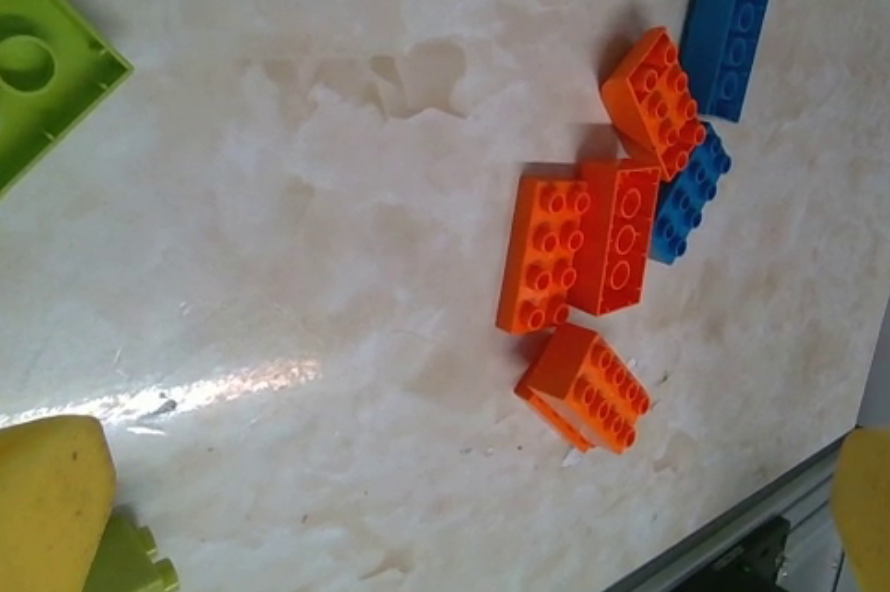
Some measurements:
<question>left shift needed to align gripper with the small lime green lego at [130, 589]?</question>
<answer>yes</answer>
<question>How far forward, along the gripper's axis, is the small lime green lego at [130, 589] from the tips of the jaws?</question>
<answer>The small lime green lego at [130, 589]: 4.9 centimetres.</answer>
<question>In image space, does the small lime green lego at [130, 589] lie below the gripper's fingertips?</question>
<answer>Yes.</answer>
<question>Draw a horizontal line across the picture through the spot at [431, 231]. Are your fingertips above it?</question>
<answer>No.</answer>
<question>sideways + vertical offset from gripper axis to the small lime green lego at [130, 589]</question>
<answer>The gripper should go 8.6 centimetres left and 9.7 centimetres down.</answer>
